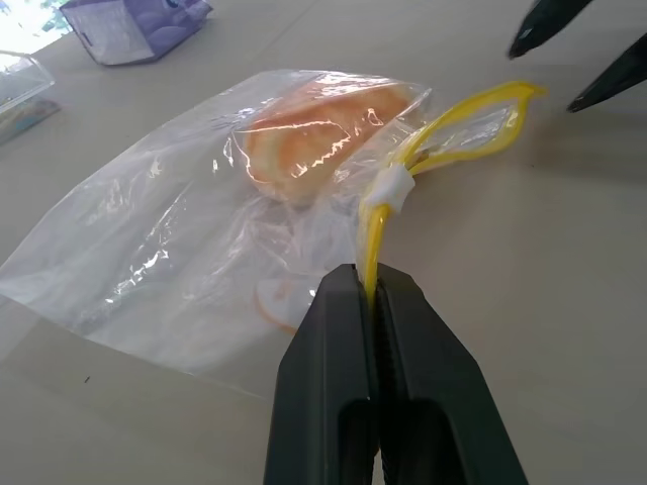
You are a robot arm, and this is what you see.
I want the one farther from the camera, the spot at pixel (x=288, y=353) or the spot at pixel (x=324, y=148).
The more distant is the spot at pixel (x=324, y=148).

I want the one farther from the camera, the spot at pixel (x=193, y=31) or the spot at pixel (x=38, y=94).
The more distant is the spot at pixel (x=193, y=31).

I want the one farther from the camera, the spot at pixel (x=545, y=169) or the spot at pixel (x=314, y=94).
The more distant is the spot at pixel (x=314, y=94).

